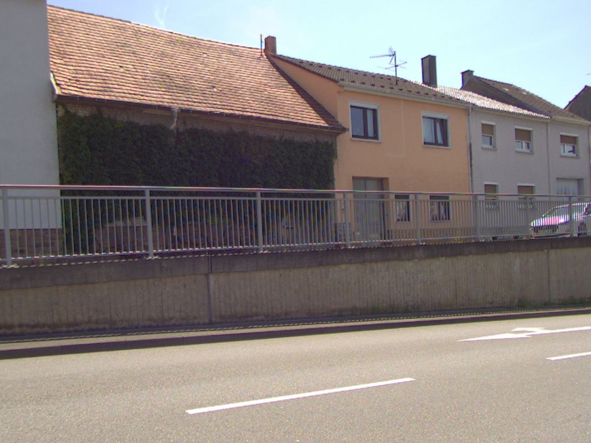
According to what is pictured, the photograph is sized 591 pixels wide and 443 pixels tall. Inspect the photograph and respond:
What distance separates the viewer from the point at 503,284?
16.1m

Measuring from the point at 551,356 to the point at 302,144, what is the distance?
1345 cm

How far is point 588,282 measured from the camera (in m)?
19.0

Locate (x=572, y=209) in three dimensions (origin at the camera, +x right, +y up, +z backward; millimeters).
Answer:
(9100, 357, -18693)

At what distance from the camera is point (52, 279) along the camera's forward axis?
827 cm

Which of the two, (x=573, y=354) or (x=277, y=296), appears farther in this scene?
(x=277, y=296)

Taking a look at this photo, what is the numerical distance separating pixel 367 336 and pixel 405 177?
15.7m

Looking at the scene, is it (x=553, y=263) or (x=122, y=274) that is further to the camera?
(x=553, y=263)

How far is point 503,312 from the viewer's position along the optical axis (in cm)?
1407

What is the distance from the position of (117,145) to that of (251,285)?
7425 millimetres

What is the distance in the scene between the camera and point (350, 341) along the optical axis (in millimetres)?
9109

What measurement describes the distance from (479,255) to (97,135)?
11.6 metres

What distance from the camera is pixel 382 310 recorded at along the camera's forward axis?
12776mm

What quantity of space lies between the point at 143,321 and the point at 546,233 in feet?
43.7

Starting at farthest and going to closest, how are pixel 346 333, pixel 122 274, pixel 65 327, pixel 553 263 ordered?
pixel 553 263 > pixel 346 333 > pixel 122 274 > pixel 65 327

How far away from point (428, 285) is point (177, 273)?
7148 millimetres

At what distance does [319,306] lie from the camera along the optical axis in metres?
11.8

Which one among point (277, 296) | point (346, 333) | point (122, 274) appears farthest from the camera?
point (277, 296)

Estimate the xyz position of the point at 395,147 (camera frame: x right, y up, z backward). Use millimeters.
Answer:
(4318, 3142, -24035)

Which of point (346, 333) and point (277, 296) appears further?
point (277, 296)

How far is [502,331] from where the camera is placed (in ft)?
35.5

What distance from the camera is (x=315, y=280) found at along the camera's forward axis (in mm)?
11802

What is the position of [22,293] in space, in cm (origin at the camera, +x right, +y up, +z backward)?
(-447, -112, -803)
